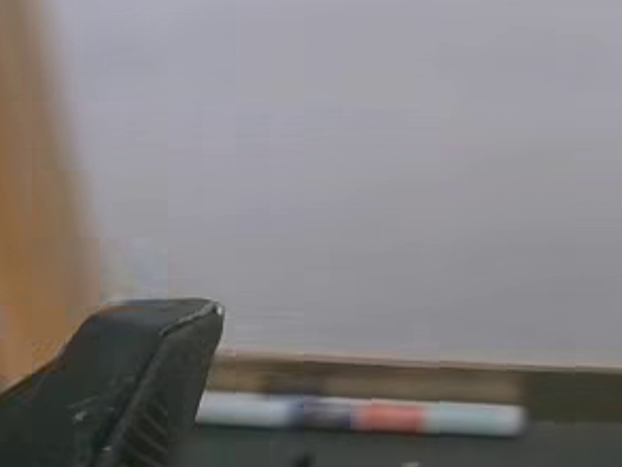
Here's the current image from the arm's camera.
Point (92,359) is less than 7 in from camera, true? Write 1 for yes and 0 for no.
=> 1
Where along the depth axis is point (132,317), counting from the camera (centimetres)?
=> 8.5 cm
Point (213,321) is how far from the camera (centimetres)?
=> 9.9 cm
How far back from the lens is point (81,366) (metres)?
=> 0.076 m
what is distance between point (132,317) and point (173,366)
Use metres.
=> 0.007 m
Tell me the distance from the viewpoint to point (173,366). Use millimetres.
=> 82 mm
